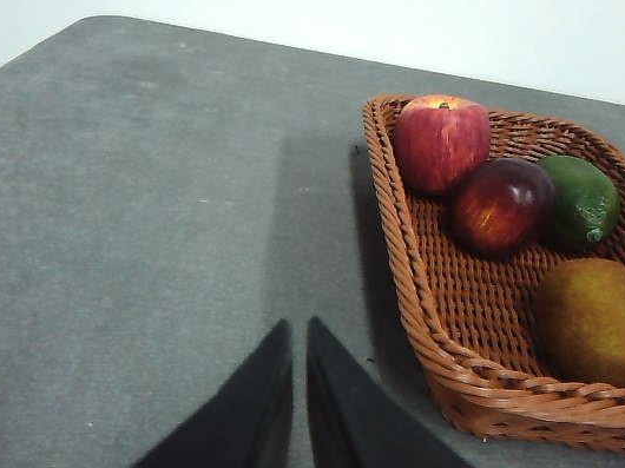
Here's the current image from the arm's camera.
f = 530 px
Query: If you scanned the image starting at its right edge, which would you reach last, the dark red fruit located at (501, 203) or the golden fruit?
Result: the dark red fruit
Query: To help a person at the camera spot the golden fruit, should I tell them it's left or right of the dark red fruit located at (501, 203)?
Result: right
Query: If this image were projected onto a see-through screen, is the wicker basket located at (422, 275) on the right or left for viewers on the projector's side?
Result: right
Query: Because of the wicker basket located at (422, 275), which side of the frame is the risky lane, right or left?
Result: right
